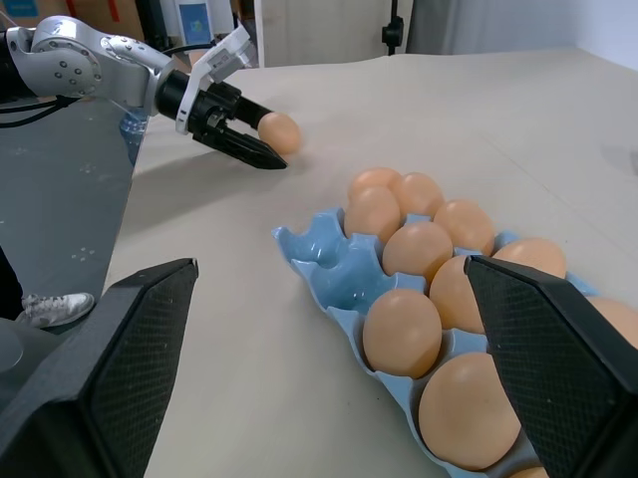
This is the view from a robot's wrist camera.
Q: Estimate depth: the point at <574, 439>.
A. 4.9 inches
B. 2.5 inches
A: B. 2.5 inches
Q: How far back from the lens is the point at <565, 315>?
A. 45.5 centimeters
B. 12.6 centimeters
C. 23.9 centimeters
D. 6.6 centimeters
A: D. 6.6 centimeters
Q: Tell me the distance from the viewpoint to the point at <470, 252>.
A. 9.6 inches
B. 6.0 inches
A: A. 9.6 inches
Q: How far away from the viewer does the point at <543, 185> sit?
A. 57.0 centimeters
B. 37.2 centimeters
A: B. 37.2 centimeters
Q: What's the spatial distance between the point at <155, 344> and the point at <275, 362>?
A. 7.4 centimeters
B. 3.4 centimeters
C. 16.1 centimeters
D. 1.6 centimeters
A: C. 16.1 centimeters
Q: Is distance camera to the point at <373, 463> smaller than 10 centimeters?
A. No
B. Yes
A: A. No
